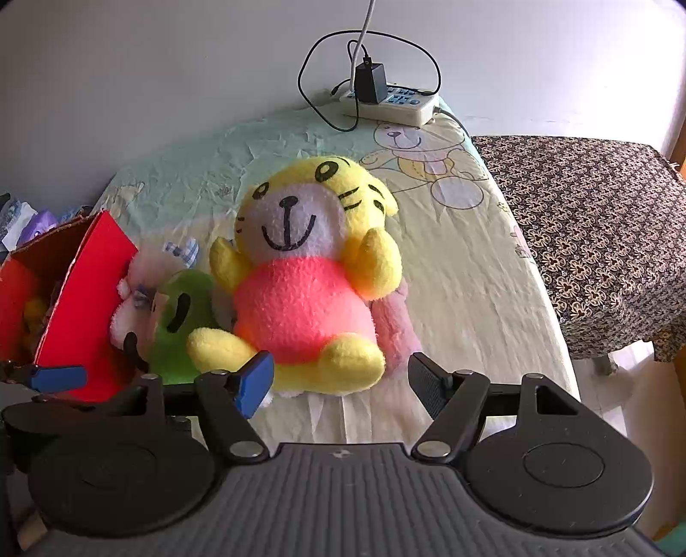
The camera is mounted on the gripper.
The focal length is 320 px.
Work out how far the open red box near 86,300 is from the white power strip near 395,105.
0.49 meters.
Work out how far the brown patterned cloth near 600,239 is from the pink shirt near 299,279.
0.53 meters.
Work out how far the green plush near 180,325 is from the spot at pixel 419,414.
0.20 meters.
